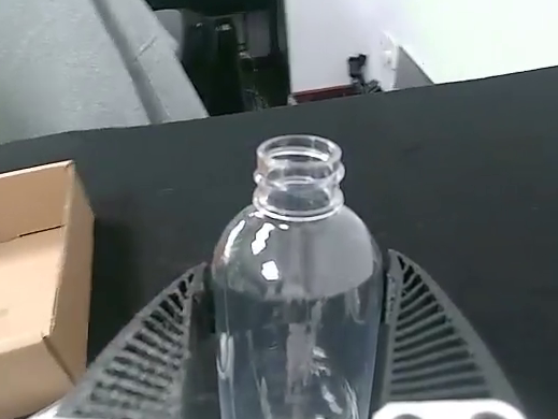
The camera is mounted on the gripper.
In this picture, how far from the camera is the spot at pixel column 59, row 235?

0.352 m.

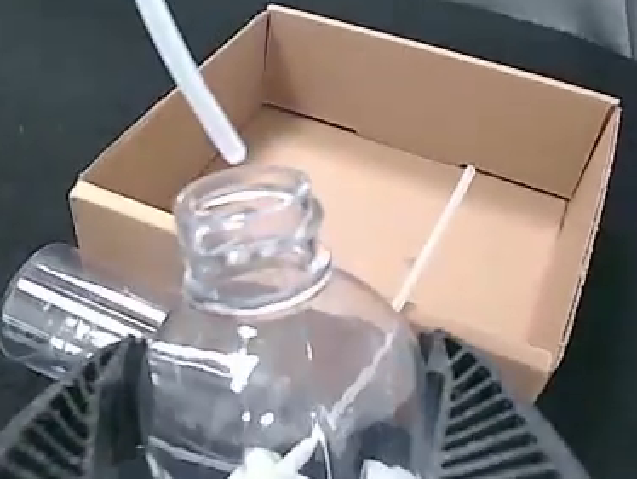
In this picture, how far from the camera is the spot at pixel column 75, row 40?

0.417 m.

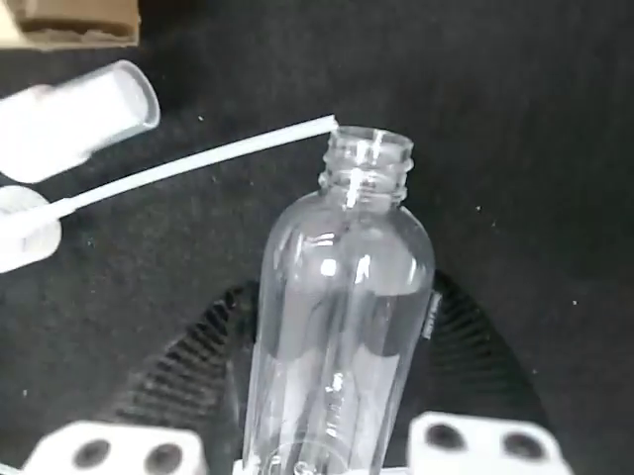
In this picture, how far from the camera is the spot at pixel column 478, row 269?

0.145 m.

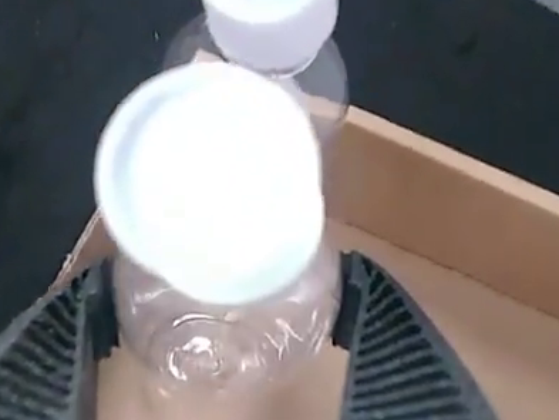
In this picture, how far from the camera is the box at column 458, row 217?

0.191 m.

